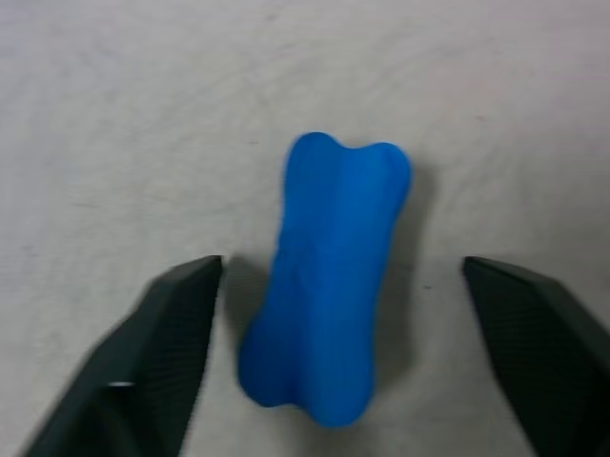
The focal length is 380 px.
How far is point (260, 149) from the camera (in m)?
0.118
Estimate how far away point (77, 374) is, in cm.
6.0
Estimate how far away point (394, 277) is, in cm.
10.2
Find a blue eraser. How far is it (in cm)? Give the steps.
Position in the image: (306, 352)
Opposite edges: (300, 406), (346, 148)
Size in the image = √((346 - 300)² + (406 - 148)²) = 262 px
Real size ≈ 6.4 cm
Depth = focal length · real size / size in the image = 380 · 6.4 / 262 = 9.3 cm
